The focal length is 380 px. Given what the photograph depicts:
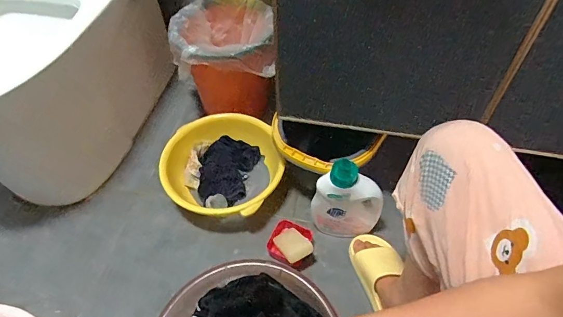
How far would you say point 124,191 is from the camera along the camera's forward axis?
97.8 cm

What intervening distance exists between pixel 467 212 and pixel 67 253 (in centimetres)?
86.9

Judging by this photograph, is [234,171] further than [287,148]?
Yes

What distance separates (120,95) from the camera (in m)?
1.016

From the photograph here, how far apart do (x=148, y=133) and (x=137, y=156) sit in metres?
0.083

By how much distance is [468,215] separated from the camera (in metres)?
0.464

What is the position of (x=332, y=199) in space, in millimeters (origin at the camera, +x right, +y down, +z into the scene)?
(105, 85, 778)

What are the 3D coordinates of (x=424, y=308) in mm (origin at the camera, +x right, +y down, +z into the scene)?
(154, 162, 407)

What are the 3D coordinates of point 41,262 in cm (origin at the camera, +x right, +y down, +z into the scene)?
(-56.2, 24.2, 88.4)

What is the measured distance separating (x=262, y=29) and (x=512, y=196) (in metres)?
0.764

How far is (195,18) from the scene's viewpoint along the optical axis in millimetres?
976

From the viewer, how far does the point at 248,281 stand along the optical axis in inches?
28.63

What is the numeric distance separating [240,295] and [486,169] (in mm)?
486

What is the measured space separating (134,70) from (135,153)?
0.228m

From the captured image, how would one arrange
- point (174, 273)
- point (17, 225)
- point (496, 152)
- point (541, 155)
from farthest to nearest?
point (17, 225) > point (174, 273) > point (541, 155) > point (496, 152)

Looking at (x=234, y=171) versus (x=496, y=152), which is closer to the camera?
(x=496, y=152)

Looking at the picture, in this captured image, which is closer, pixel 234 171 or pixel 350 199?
pixel 350 199

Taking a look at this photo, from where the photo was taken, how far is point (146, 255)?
0.880 meters

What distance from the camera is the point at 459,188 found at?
0.460 metres

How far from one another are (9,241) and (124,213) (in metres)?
0.276

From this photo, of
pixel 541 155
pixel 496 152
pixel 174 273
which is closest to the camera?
pixel 496 152

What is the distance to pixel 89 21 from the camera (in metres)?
0.840

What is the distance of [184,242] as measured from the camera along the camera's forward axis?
88.0 cm
